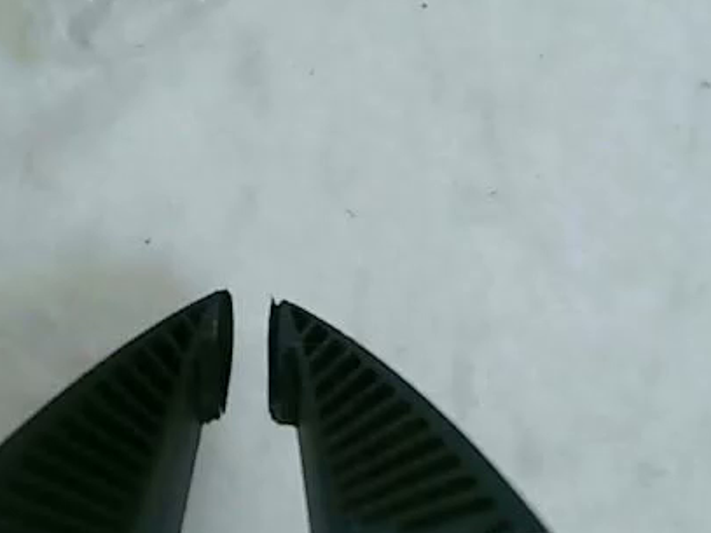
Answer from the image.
Prompt: How long would a straight line from pixel (x=514, y=366) to pixel (x=348, y=381) be (cm)? No need to be exact. Just the number.
Response: 6

Prompt: How long would a straight line from pixel (x=261, y=525) to pixel (x=268, y=147) be (cm)? No need to be exact. Just the number.
Response: 7

Prompt: How long would a straight line from pixel (x=320, y=467) to pixel (x=275, y=89) be (cm)? No need to be exact. Just the number.
Response: 9

Prompt: Note to self: check how much farther pixel (x=268, y=147) is from the camera than pixel (x=320, y=467). I need it in cm. No need to be exact. Just the number.
Response: 6

Prompt: How far from the camera would you say pixel (x=348, y=381) is (cm)? No need to be exact. Just the number.
Response: 12

Prompt: What's the z-distance of pixel (x=283, y=441) from the camera (cm)? No need to be exact. Just the number.
Response: 16

Prompt: What distance separates pixel (x=514, y=366) from the camera (cm)? No need to be exact. Just the number.
Response: 17

Prompt: Camera distance of pixel (x=261, y=525) (cm)? No need to be exact. Just the number.
Response: 15

